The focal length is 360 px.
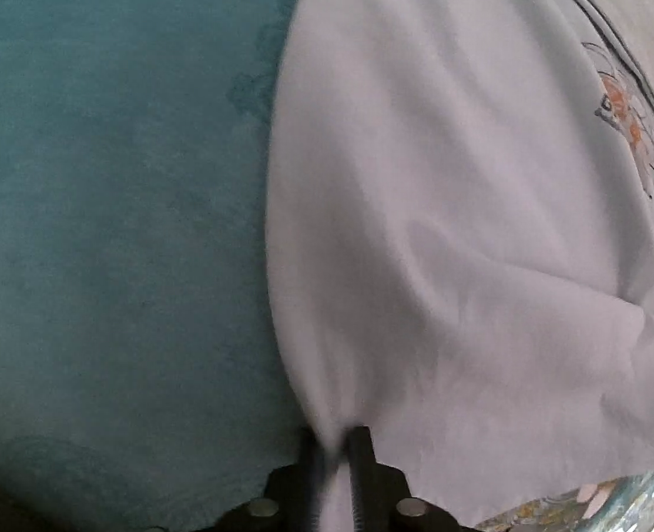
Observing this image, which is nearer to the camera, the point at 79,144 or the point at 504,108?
the point at 79,144

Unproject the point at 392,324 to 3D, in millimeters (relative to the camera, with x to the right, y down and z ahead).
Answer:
(20, 18, 109)

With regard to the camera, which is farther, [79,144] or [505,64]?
[505,64]

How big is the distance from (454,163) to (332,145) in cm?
4.0

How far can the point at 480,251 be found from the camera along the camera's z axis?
0.378 feet

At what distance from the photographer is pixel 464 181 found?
0.357ft

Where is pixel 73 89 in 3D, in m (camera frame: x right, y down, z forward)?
(-0.071, -0.055, 0.075)

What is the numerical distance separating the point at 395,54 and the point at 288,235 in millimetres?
64

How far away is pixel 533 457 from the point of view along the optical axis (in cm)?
14.1

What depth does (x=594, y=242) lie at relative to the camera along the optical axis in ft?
0.428

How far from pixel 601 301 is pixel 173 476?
19.7cm

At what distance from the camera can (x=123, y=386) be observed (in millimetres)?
95

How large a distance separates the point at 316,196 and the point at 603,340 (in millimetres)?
152

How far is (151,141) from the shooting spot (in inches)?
3.37

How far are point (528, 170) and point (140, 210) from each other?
0.128 m

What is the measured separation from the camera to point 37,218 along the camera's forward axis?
7.9 centimetres

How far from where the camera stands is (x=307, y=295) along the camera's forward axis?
0.104 m

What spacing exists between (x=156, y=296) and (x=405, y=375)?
0.083 meters

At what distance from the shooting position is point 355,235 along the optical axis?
0.333ft

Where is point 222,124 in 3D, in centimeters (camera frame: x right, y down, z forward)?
(-2.8, -3.9, 9.0)
